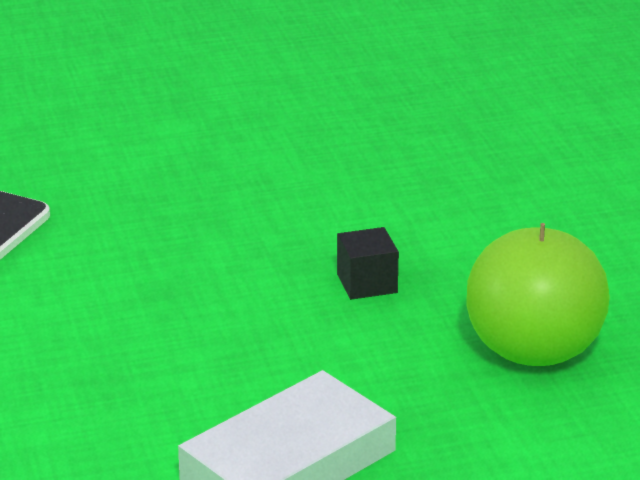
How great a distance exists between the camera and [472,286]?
1.010m

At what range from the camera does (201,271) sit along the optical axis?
111.1cm

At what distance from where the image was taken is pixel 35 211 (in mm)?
1156

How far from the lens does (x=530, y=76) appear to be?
1.340m

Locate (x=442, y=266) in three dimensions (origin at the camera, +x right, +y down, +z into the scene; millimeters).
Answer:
(74, 16, 1117)

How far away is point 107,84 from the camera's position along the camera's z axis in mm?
1327

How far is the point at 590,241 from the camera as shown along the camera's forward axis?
1142 millimetres

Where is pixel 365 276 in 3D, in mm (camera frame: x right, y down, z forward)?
(27, 21, 1078)

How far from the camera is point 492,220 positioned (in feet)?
3.818

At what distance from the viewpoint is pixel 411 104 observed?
1.301 metres

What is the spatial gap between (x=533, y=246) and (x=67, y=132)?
399 millimetres

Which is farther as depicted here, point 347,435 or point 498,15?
point 498,15

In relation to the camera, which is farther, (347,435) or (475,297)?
(475,297)

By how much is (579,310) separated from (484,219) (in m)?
0.187

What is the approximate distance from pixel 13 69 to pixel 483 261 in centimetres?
48.1

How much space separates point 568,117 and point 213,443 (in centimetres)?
46.2

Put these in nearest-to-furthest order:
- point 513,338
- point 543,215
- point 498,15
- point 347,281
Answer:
point 513,338, point 347,281, point 543,215, point 498,15
